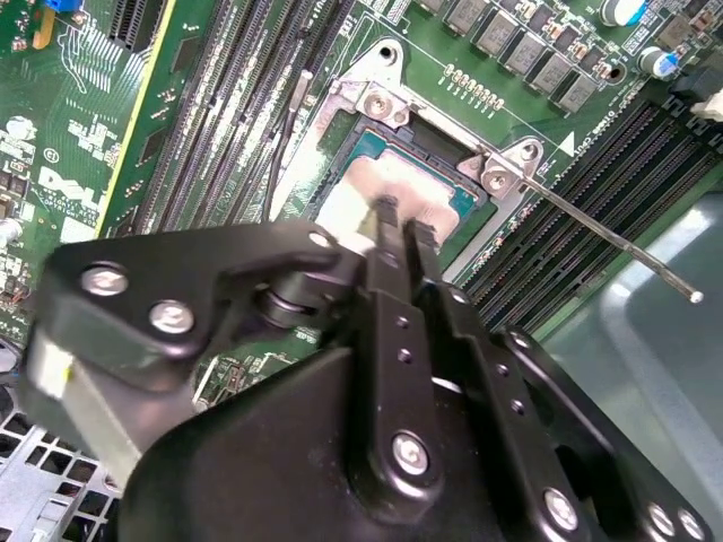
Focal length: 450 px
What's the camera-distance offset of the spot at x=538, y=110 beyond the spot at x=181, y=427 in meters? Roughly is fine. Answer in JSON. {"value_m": 0.08}
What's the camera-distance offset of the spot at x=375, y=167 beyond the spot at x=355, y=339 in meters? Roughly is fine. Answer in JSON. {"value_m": 0.05}
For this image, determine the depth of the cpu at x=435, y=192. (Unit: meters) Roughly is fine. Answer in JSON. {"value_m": 0.15}
